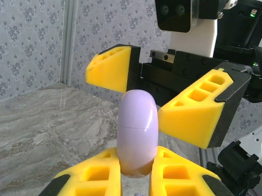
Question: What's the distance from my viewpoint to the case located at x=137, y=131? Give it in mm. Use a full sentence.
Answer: The range from the camera to the case located at x=137, y=131 is 72 millimeters.

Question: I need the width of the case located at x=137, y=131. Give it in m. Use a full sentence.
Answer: The true width of the case located at x=137, y=131 is 0.019 meters.

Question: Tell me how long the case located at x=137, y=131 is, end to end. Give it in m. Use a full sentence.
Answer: Along its longest axis, the case located at x=137, y=131 measures 0.042 meters.

